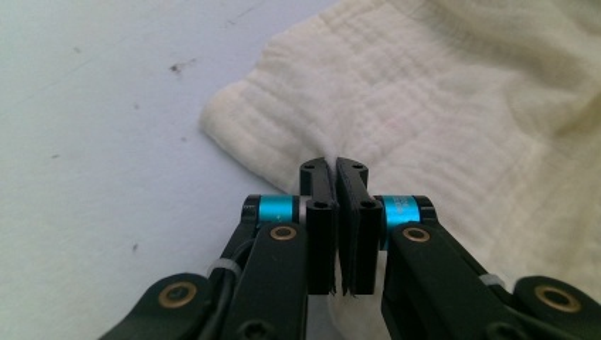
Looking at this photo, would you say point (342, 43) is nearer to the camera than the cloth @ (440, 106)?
No
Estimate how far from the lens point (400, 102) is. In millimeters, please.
131 millimeters
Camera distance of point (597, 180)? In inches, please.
4.2 inches
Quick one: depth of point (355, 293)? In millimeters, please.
80 millimeters
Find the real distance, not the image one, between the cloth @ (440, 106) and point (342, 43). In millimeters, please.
60 millimeters
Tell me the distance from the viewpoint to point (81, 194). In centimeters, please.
12.3 centimeters
